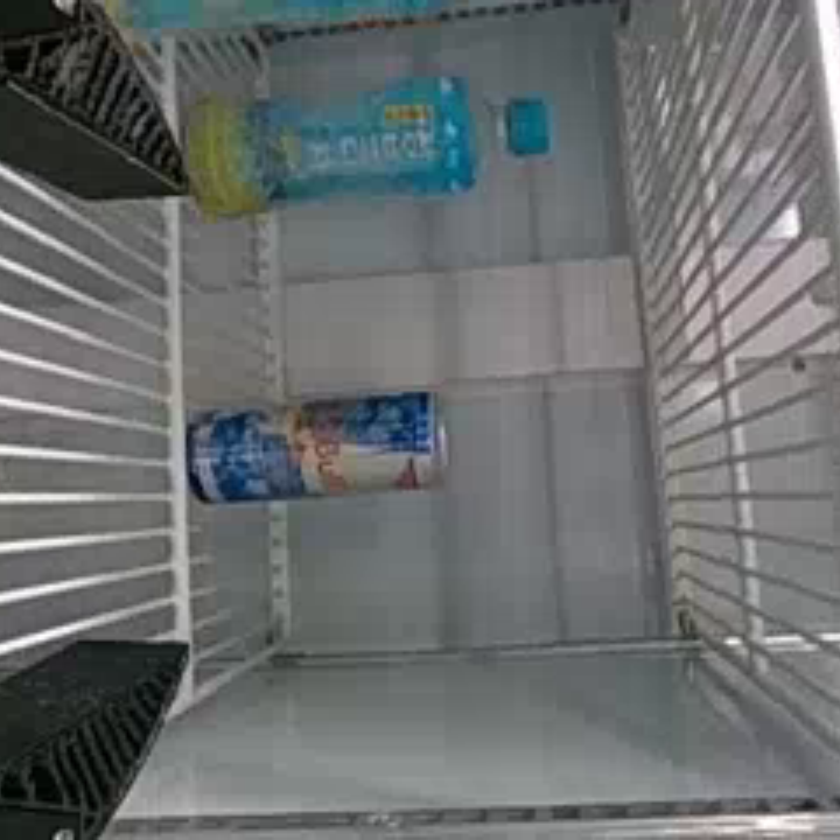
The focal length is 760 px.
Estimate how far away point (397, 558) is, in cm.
55.6
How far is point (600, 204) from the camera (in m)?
0.576
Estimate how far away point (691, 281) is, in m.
0.421
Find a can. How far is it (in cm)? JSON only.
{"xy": [358, 446], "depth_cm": 38.8}
